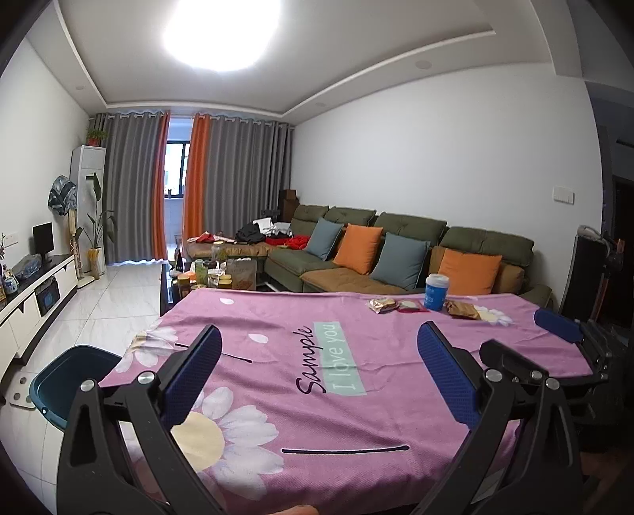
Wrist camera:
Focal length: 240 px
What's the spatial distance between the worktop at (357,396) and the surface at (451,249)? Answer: That's roughly 1.66 meters.
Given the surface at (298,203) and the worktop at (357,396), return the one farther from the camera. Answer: The surface at (298,203) is the farther one.
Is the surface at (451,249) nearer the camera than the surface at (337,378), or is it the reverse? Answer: The surface at (337,378) is closest.
